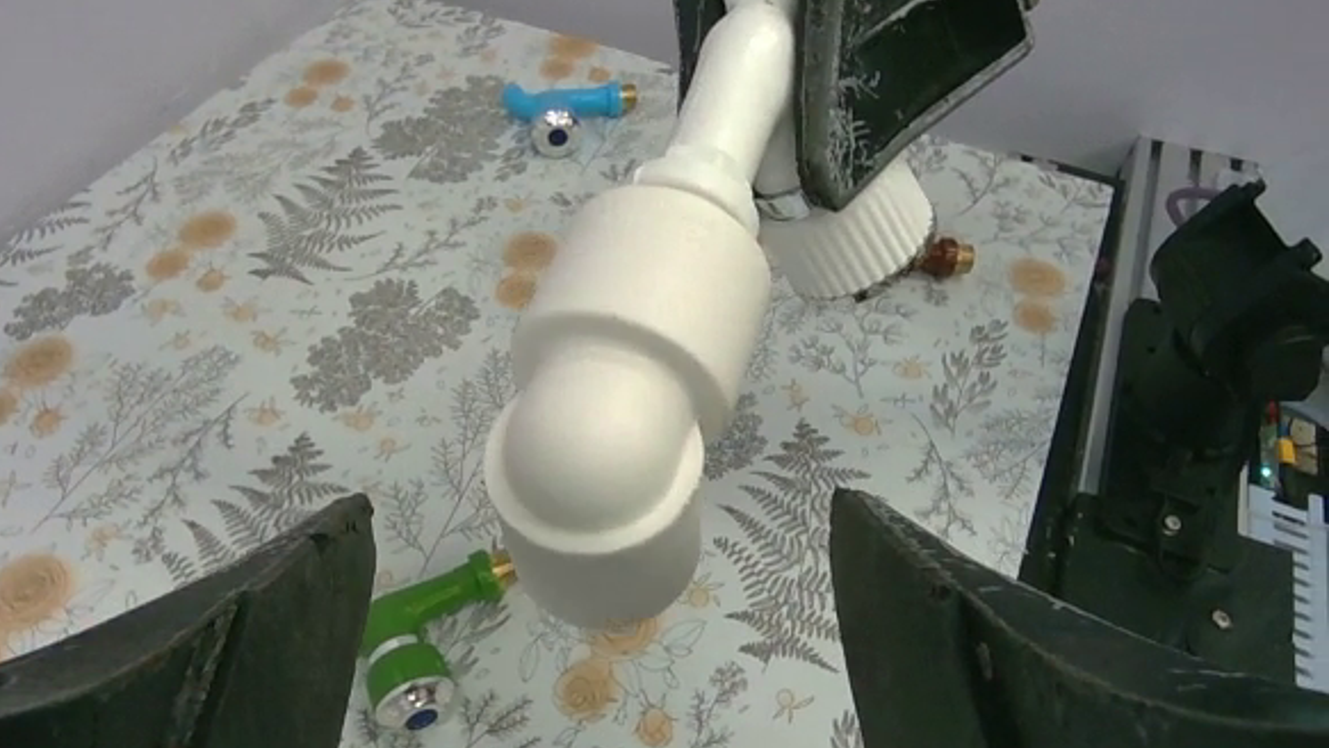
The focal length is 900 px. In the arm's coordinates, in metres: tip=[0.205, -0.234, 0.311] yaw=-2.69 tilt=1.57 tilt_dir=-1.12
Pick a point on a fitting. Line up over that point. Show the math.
Fitting: pixel (612, 400)
Spot straight below the gripper: (601, 519)
Error right in the picture ≈ 0.003 m
Error up in the picture ≈ -0.001 m
Picture right, in the arm's axes = (cos(yaw), sin(yaw)) = (cos(-2.69), sin(-2.69)) = (-0.900, -0.436)
Picture up, in the arm's axes = (-sin(yaw), cos(yaw)) = (0.436, -0.900)
Move = error right × picture right + error up × picture up = 0.003 × (-0.900, -0.436) + (-0.001) × (0.436, -0.900) = (-0.003, 0.000) m
New position = tip + move = (0.205, -0.234) + (-0.003, 0.000) = (0.202, -0.234) m
Length of the move = √((-0.003)² + 0.000²) = 0.003 m
Already lined up (within 0.02 m)? 0.003 < 0.02, so yes
